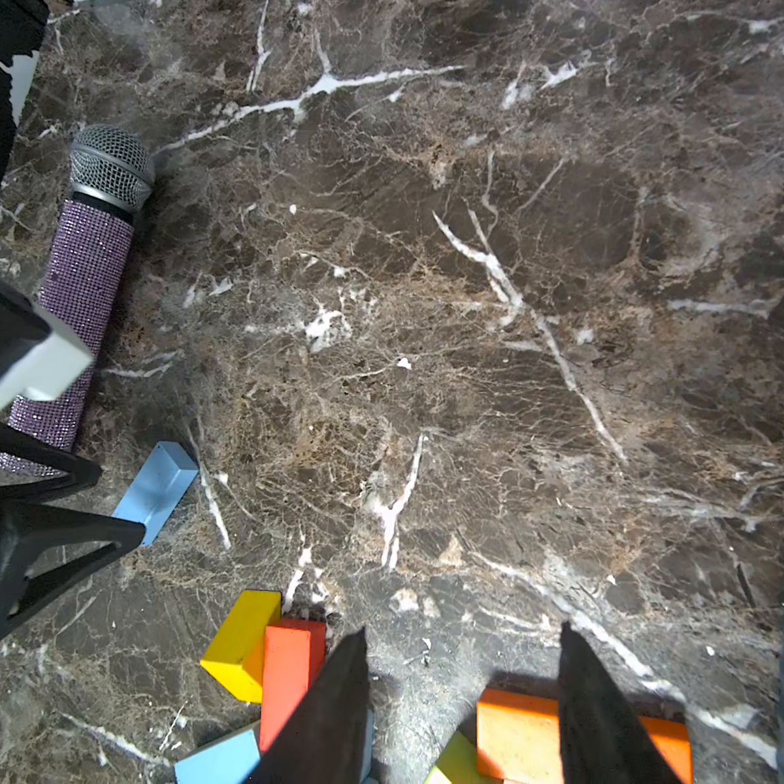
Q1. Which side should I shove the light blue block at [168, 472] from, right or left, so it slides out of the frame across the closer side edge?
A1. Right

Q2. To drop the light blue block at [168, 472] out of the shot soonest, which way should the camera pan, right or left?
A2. Right

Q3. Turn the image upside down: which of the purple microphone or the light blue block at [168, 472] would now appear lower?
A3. The purple microphone

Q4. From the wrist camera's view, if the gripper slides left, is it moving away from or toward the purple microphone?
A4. Toward

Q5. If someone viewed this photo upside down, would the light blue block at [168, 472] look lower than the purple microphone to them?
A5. No

